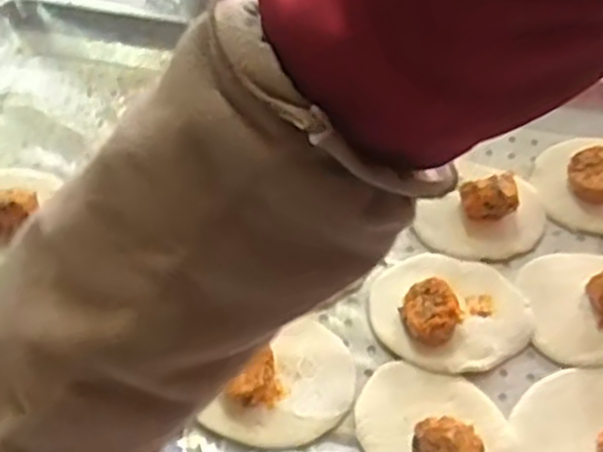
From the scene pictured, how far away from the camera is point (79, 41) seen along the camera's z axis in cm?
65.0

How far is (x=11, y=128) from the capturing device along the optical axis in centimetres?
59.9

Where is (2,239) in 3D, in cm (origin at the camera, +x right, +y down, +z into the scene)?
(-21.2, 1.0, 53.4)

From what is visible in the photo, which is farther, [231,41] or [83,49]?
[83,49]

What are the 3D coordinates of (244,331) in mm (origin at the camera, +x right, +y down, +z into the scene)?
(-22, 40, 289)

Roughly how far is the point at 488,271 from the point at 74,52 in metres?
0.388

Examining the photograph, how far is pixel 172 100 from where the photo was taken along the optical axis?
0.268 meters

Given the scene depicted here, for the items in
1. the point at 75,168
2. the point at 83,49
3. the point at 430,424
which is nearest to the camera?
the point at 430,424

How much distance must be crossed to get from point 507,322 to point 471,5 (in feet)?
1.114

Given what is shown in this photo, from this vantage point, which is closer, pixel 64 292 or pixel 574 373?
pixel 64 292

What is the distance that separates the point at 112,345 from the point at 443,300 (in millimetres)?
284

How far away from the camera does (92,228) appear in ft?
0.887

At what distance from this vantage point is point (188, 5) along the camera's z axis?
69.8 centimetres

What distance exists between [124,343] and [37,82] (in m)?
0.425

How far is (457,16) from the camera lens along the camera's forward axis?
0.723ft

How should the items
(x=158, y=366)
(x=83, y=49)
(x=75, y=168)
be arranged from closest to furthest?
1. (x=158, y=366)
2. (x=75, y=168)
3. (x=83, y=49)

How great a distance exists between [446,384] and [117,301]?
0.287 metres

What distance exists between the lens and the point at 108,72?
2.109 feet

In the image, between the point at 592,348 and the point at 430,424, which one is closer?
the point at 430,424

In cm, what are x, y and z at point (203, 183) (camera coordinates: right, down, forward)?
(-3.4, -1.4, 26.0)

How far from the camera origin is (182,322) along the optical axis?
0.274m

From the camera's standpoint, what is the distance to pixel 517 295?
53.2cm

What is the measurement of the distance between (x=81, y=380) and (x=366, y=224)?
0.117m
